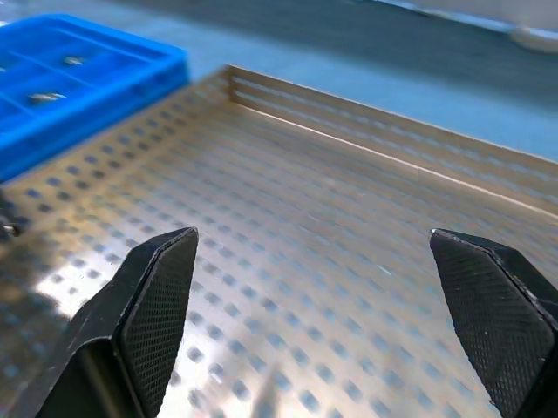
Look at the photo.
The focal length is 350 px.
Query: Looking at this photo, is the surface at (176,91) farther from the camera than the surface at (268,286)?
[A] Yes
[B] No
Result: [A]
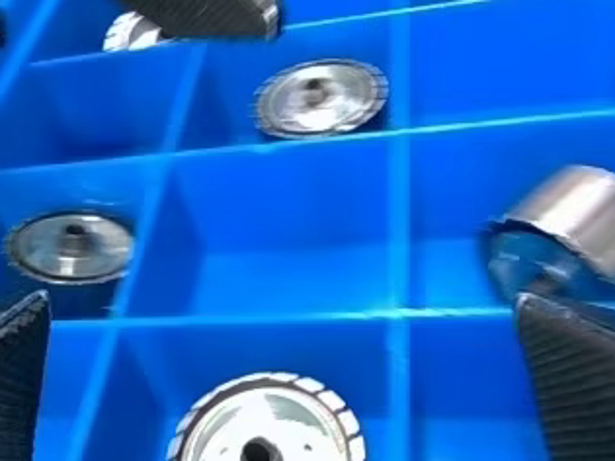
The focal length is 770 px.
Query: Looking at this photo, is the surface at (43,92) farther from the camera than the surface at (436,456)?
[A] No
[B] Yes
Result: [B]
